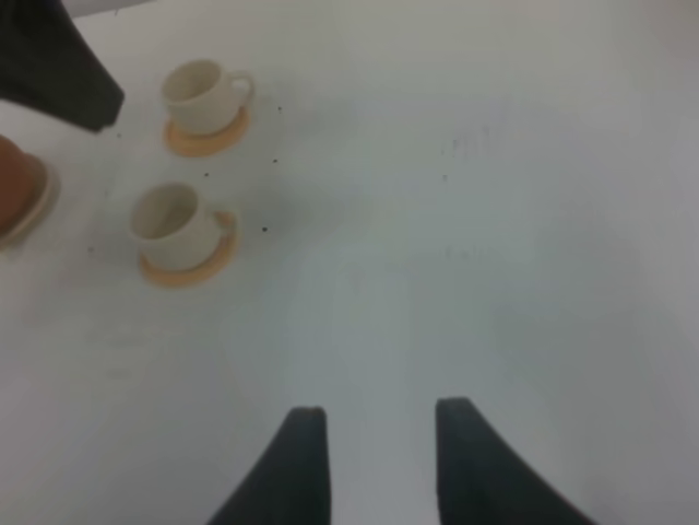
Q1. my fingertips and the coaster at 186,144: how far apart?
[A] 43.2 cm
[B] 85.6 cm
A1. [A]

